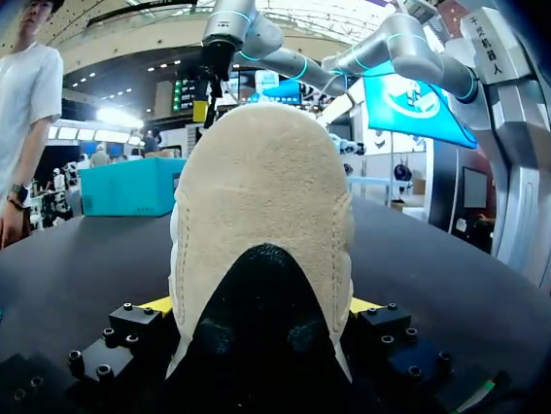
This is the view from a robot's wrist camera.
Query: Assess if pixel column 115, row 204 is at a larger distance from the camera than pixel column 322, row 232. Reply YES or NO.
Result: YES
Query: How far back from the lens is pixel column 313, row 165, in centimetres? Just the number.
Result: 7.6
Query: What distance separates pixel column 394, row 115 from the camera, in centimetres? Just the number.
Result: 120.1
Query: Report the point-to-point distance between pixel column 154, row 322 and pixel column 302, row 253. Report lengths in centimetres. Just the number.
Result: 6.7
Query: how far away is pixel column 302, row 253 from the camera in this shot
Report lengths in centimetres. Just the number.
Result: 7.3
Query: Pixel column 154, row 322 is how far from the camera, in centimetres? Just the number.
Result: 6.3
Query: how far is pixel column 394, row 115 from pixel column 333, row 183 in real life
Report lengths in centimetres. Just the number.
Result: 154.8
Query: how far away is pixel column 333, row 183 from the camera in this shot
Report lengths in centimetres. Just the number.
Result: 7.9
